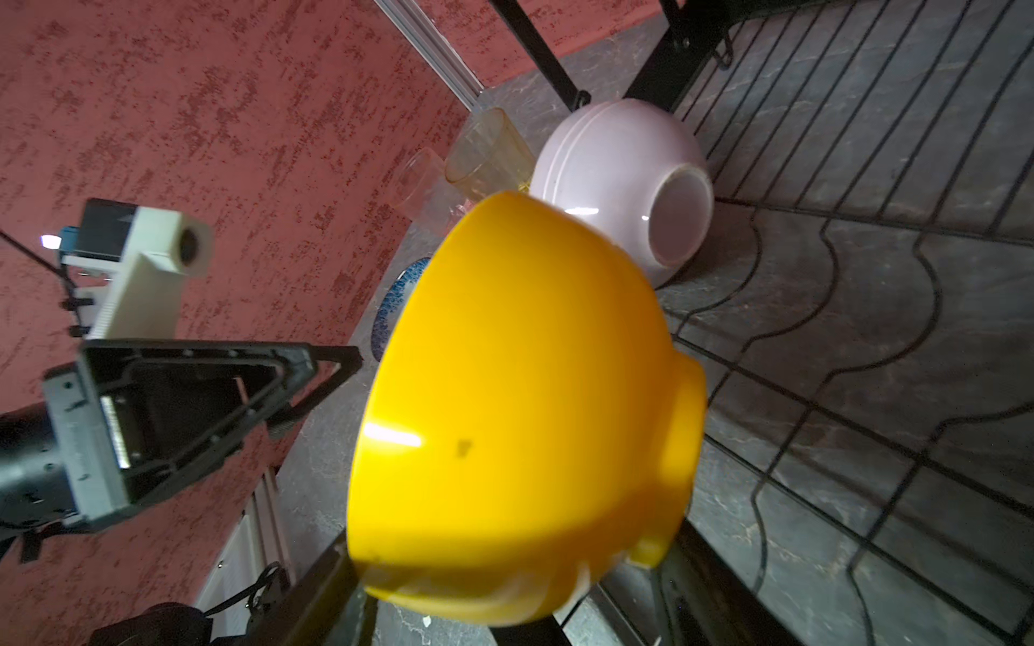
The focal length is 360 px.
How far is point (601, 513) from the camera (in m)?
0.07
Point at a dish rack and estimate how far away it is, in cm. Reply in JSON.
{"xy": [849, 306], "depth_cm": 18.1}
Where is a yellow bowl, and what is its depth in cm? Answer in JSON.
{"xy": [533, 429], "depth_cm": 6.1}
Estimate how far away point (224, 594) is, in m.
0.52
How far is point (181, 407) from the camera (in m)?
0.16
